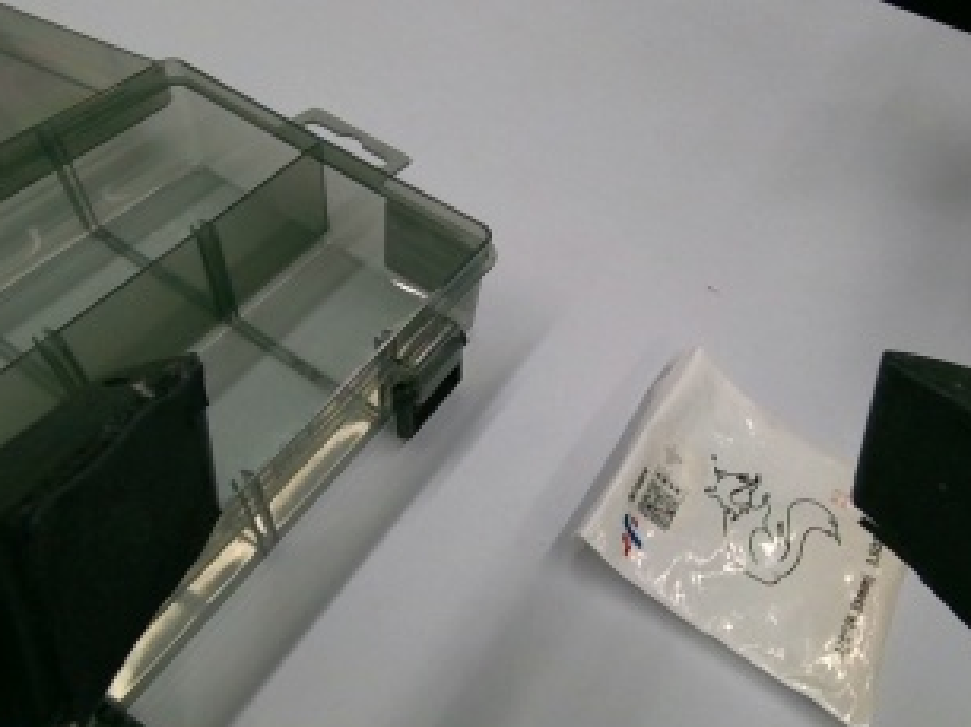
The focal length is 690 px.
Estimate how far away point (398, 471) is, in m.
0.20
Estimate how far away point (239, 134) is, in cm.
22.9
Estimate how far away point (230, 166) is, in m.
0.24
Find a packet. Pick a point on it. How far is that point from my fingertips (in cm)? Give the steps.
Where the fingertips would meet: at (553, 393), depth ≈ 11.2 cm
Packet: at (721, 522), depth ≈ 20.0 cm
Forward = object depth − fingertip depth = 20.0 − 11.2 = 8.8 cm
Right of the fingertips ≈ 5.7 cm
Down from the fingertips ≈ 3.9 cm
Total distance = √(forward² + right² + down²) = √(8.8² + 5.7² + 3.9²) = 11.2 cm
